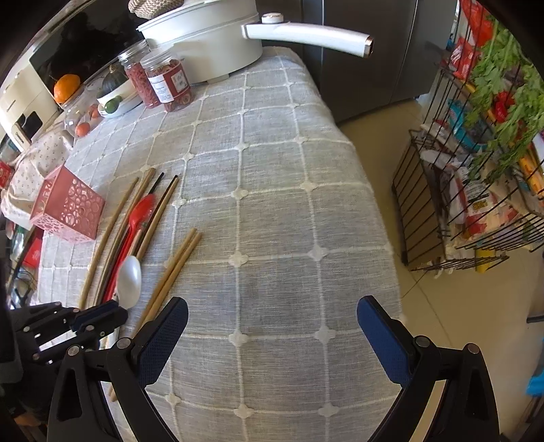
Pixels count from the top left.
> Find which of point <117, 111> and point <326, 130> lies farther from the camera.
point <117, 111>
> Need depth of point <156, 175> from the camera.
23.8 centimetres
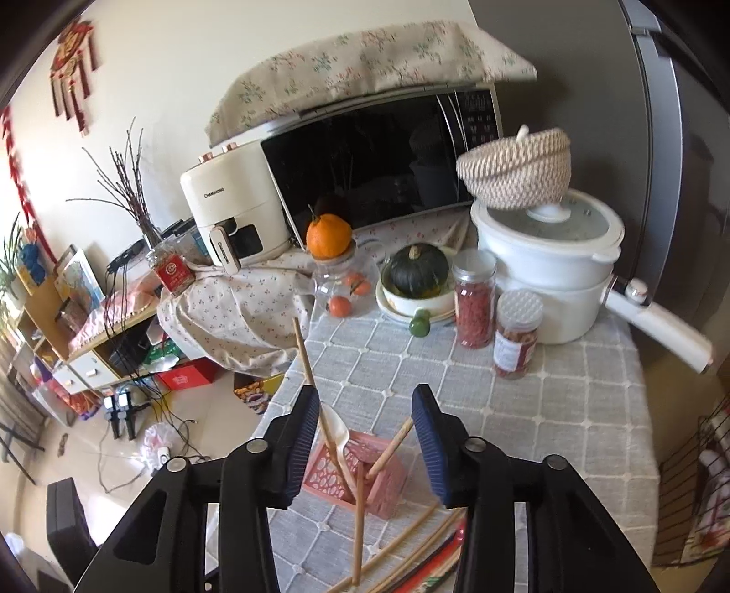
> Find which of point <447, 105> and point <185, 184> lies farther from the camera.
point <185, 184>
> Need depth of point <230, 393> from the camera.
92.1 centimetres
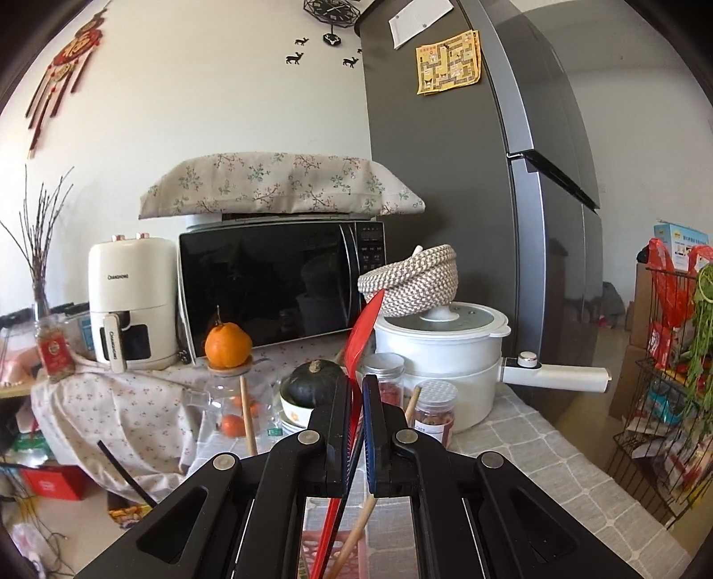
> Find which of point <268, 154> and point <395, 124> lies farther from the camera.
point <395, 124>
> Need depth of point <432, 177> from the camera.
67.4 centimetres
